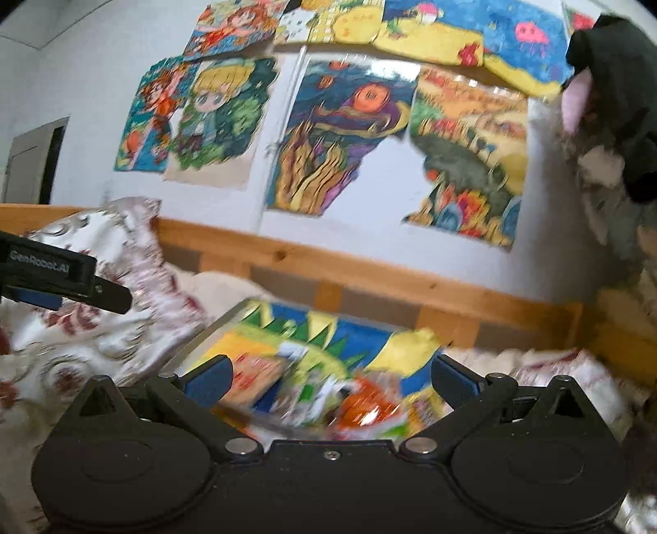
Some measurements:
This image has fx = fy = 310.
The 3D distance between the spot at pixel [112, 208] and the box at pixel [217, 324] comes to 32.4 centimeters.
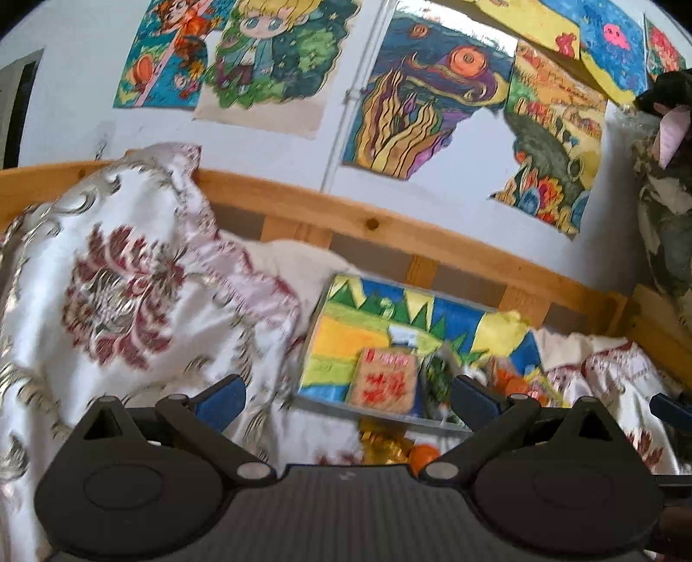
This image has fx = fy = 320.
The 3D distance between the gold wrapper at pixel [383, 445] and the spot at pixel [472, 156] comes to 51.9 centimeters.
